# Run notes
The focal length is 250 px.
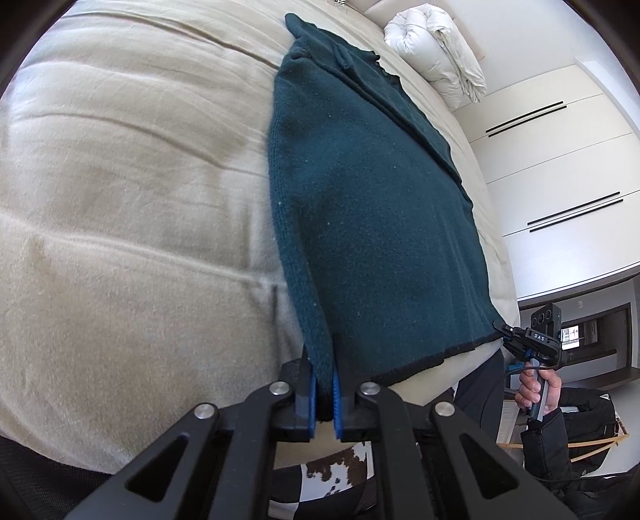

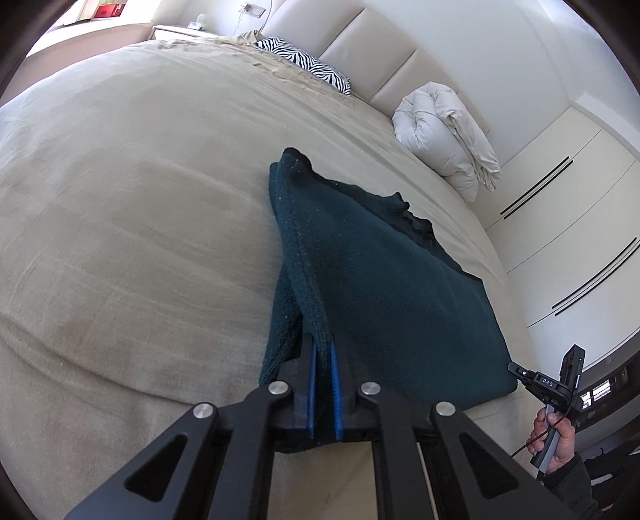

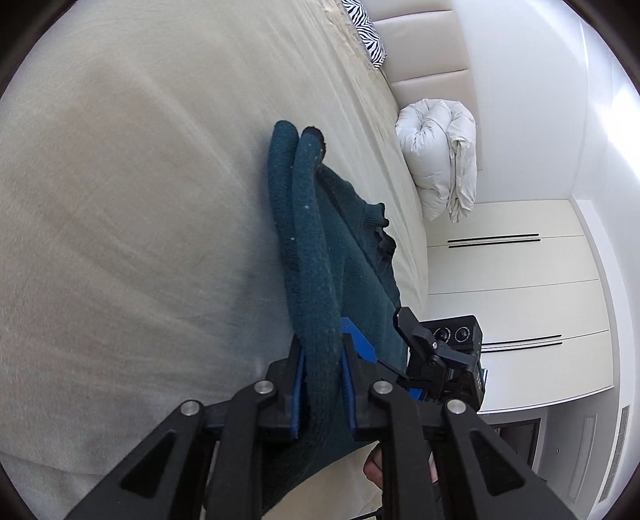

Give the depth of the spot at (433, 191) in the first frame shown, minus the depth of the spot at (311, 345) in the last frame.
19.6 cm
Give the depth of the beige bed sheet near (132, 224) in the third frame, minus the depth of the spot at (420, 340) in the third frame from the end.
-11.4 cm
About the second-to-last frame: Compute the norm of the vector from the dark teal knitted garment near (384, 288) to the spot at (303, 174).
14.1 cm
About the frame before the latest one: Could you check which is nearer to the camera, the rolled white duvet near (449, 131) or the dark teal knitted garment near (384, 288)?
the dark teal knitted garment
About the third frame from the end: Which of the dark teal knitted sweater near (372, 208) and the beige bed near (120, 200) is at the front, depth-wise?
the beige bed
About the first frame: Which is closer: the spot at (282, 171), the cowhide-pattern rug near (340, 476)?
the spot at (282, 171)
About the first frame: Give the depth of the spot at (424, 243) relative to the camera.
22.7 cm
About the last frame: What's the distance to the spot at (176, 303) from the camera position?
8.9 cm
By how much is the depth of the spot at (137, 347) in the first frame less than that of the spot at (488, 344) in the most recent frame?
144.4 cm
